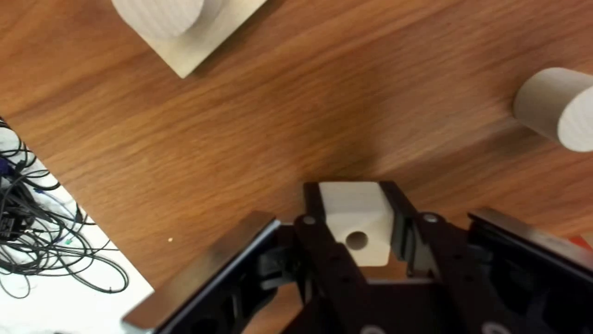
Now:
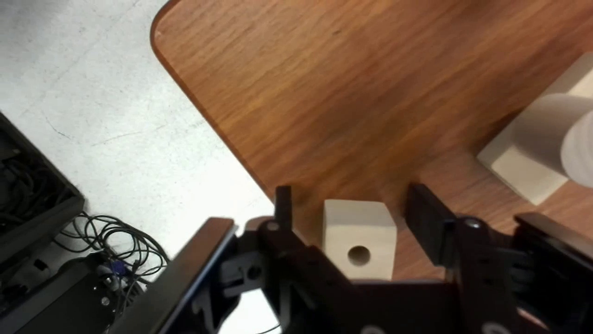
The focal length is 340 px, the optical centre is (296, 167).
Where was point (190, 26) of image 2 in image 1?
out of view
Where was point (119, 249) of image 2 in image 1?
[3, 146]
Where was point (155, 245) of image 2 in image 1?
hidden
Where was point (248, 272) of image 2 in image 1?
on the gripper
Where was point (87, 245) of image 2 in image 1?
out of view
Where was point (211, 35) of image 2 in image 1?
out of view
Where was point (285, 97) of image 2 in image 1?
out of view
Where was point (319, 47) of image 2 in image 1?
out of view
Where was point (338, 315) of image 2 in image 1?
on the gripper
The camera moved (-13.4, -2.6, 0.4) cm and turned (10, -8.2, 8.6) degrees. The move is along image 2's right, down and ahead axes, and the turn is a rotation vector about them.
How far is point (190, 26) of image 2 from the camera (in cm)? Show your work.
Same point in image 1: out of view, so can't triangulate
Estimated depth ≈ 15.8 cm
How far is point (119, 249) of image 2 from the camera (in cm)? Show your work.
Same point in image 1: (3, 146)
Lens distortion: small
Corrected for the turn = (3, 146) rotated by (-10, 8.2, -8.6) degrees = (80, 241)
Disparity in x = 80 − 119 = -39 px
Pixels from centre = 80 − 296 = -216 px
Depth = (focal length × move right − pixels from centre × move ahead) ÷ disparity = (340 × (-13.4) − (-216) × 0.4) ÷ (-39) = (-4556 − (-86.4)) ÷ (-39) = -4469.6 ÷ (-39) = 114.6 cm
